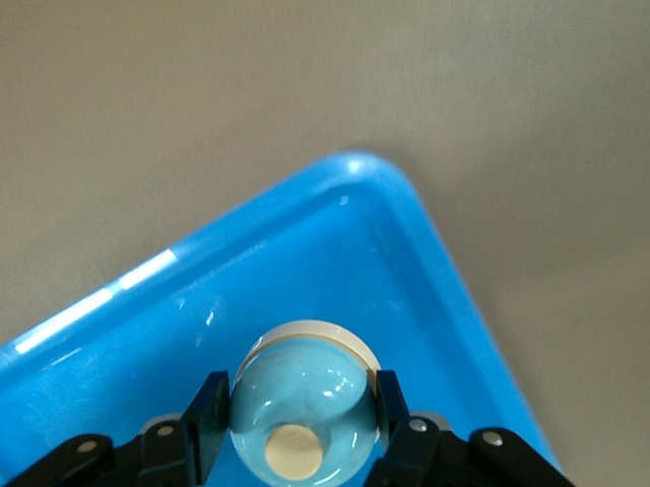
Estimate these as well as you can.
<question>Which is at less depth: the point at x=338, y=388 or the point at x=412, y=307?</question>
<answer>The point at x=338, y=388.</answer>
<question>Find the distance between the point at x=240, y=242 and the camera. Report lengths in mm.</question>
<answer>Approx. 209 millimeters.</answer>
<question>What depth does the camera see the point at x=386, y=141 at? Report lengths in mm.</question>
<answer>Approx. 223 millimeters.</answer>
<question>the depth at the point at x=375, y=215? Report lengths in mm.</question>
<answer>Approx. 224 millimeters.</answer>
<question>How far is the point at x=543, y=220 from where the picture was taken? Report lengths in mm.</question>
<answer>Approx. 231 millimeters.</answer>
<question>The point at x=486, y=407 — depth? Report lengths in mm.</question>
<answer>Approx. 235 millimeters.</answer>
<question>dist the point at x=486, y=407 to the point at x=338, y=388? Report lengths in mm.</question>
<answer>Approx. 141 millimeters.</answer>
